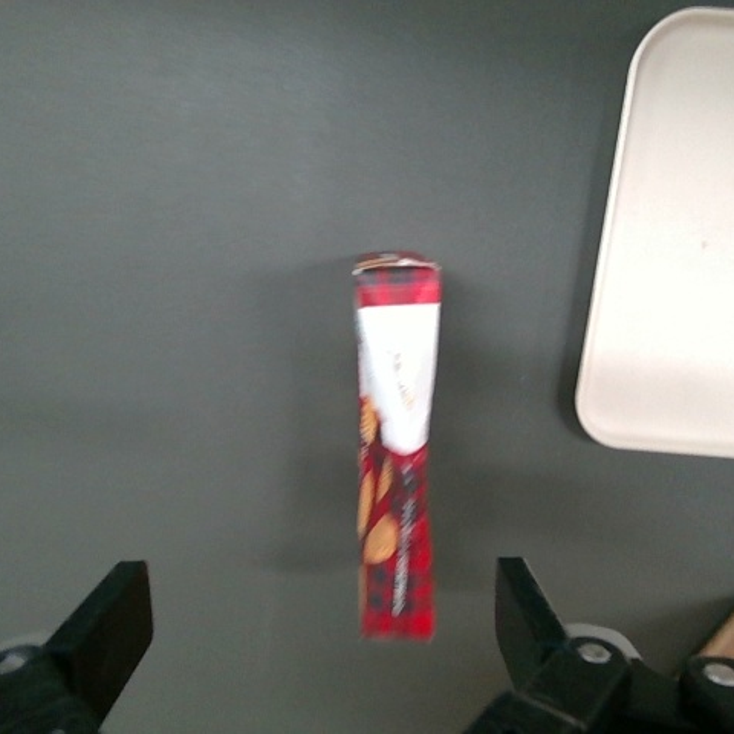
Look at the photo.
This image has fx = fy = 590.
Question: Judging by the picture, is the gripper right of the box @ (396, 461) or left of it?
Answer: Left.

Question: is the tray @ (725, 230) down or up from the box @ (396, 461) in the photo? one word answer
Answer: Up.

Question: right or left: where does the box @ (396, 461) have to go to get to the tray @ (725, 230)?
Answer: Right.

